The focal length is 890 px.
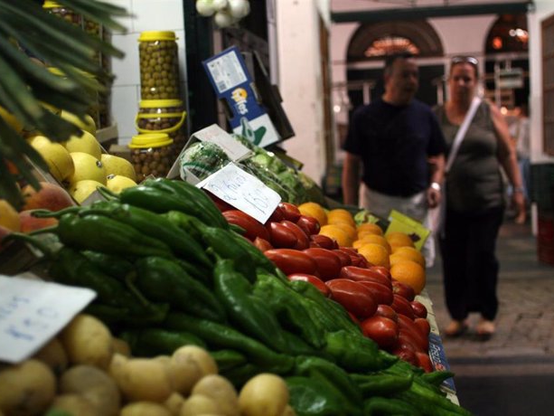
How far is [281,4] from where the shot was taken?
9688mm

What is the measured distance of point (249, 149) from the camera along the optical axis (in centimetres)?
383

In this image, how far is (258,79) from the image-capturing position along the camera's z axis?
15.3ft

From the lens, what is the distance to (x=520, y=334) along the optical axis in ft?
21.2

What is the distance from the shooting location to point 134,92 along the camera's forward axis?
15.1 feet

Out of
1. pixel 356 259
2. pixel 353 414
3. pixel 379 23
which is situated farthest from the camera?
pixel 379 23

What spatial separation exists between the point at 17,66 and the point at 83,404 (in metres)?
0.58

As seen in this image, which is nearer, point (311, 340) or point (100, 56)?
point (311, 340)

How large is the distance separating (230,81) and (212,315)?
104 inches

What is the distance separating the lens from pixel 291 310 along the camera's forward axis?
1769 millimetres

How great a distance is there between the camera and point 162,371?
4.30 ft

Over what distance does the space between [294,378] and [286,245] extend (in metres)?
0.94

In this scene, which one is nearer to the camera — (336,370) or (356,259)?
(336,370)

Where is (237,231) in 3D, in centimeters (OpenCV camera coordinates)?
(-10, 6, 226)

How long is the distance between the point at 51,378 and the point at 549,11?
37.7 ft

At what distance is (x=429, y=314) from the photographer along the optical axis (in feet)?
10.4

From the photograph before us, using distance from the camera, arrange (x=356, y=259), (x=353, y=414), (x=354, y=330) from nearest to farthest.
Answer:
1. (x=353, y=414)
2. (x=354, y=330)
3. (x=356, y=259)

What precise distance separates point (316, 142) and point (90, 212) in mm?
8480

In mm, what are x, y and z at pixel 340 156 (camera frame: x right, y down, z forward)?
(1269, -1042, 17854)

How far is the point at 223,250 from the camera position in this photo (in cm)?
181

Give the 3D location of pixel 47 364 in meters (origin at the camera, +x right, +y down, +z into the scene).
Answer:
(-0.32, 0.22, 1.26)

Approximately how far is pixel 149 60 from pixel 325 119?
886 cm

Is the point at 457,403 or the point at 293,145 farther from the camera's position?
the point at 293,145
